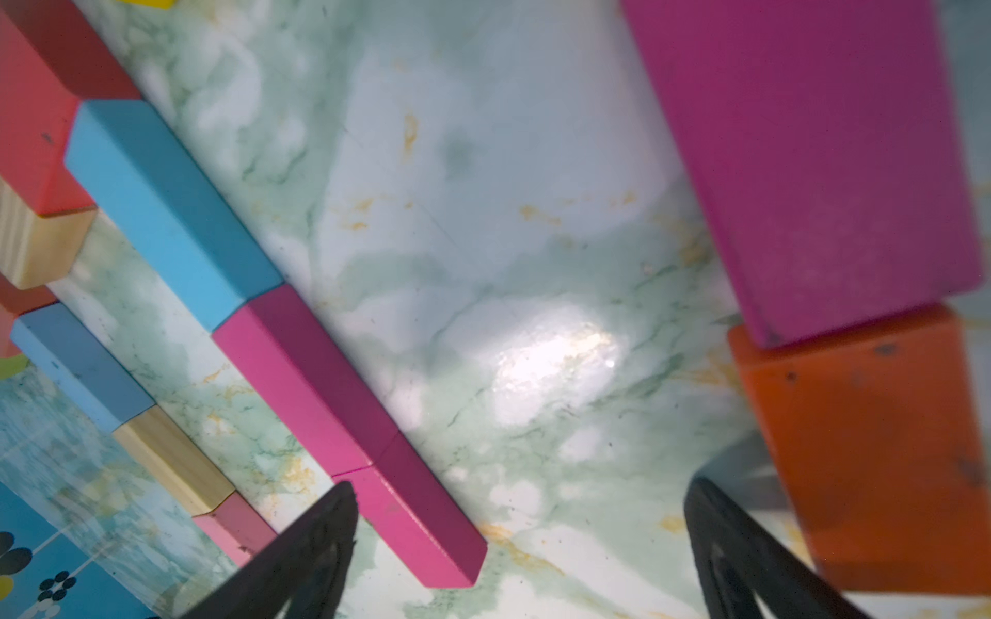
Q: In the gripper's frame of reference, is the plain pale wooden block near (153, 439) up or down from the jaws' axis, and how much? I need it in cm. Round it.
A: 5cm down
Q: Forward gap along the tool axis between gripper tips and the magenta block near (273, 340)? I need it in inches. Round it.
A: 1in
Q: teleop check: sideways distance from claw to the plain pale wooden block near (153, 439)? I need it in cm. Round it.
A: 19cm left
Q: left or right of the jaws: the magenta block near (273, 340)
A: left
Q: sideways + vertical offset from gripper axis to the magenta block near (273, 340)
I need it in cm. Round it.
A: 7cm left / 3cm up
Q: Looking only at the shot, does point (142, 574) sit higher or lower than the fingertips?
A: lower
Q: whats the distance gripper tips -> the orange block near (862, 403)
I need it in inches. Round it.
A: 3in
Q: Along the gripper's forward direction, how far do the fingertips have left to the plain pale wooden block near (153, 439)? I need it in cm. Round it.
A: 6cm
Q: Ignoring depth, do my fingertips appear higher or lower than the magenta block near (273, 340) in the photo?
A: lower
